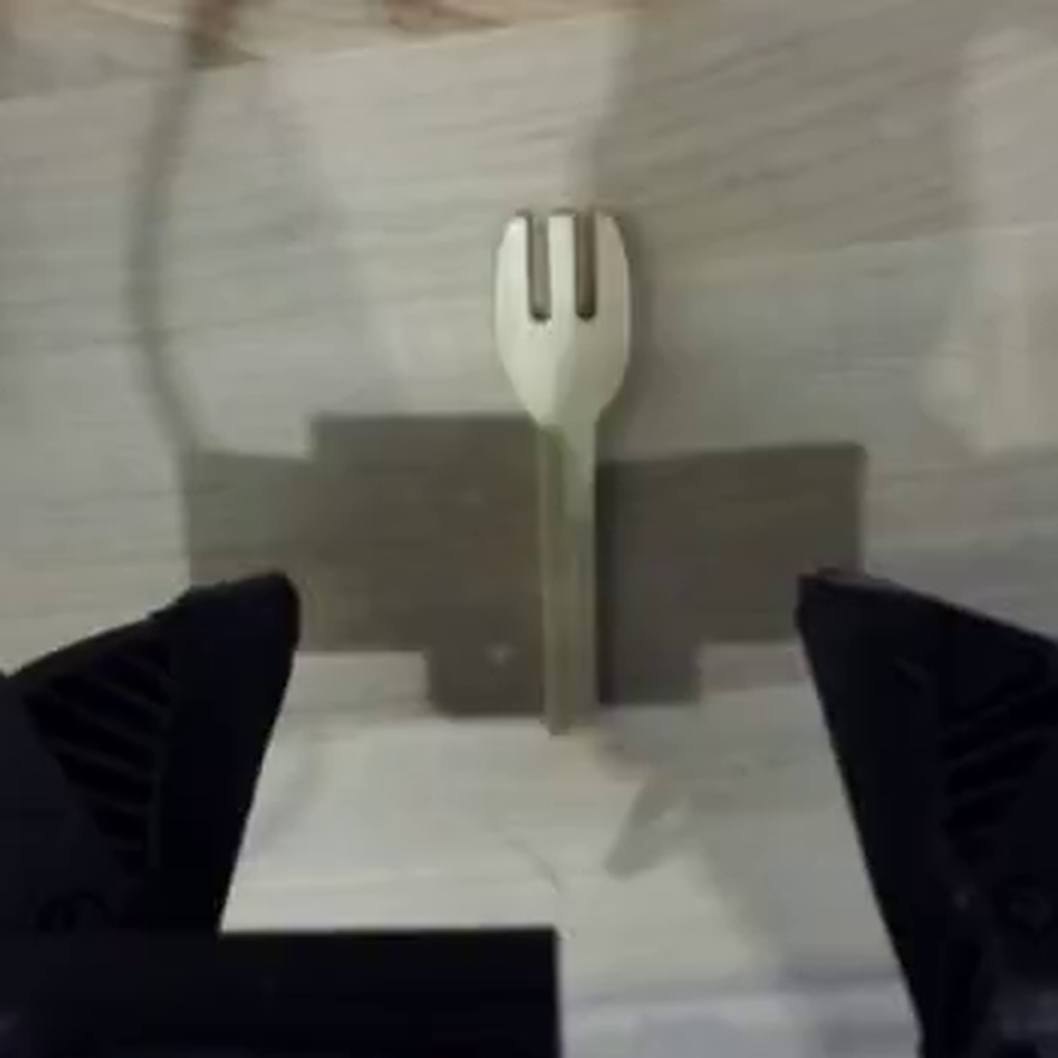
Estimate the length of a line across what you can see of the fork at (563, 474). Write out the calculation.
True size: about 10.8 cm
Edges: (563, 209), (563, 727)
Apparent size = 727 - 209 = 518 px
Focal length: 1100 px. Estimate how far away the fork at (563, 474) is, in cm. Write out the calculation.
Distance = focal length * true size / apparent size = 1100 * 10.8 / 518 = 22.9 cm
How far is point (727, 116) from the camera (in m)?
0.196
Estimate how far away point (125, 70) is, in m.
0.195
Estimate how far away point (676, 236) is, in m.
0.203
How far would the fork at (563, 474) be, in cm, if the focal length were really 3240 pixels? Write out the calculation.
Distance = focal length * true size / apparent size = 3240 * 10.8 / 518 = 67.6 cm
